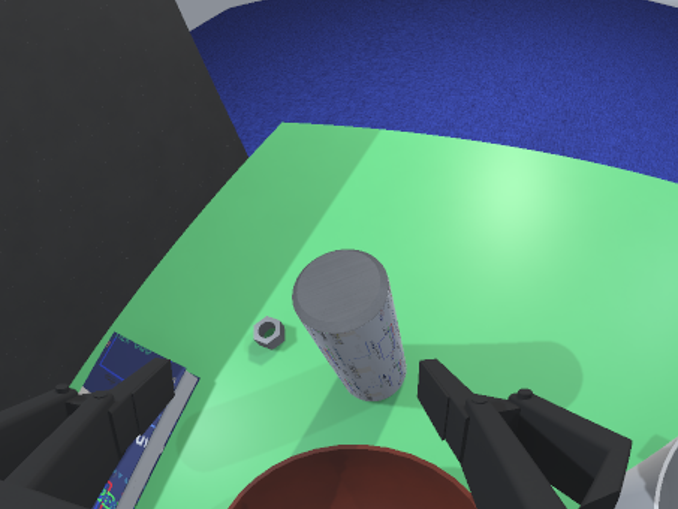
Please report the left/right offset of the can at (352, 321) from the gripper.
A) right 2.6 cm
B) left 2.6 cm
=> A
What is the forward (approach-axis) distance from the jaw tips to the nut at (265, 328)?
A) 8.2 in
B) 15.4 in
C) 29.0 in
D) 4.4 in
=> A
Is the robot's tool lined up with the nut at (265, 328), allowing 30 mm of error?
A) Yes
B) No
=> B
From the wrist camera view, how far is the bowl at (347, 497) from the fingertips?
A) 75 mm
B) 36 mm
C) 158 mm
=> C
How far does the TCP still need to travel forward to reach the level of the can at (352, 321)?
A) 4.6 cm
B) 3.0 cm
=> A
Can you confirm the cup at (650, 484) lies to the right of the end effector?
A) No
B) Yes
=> B
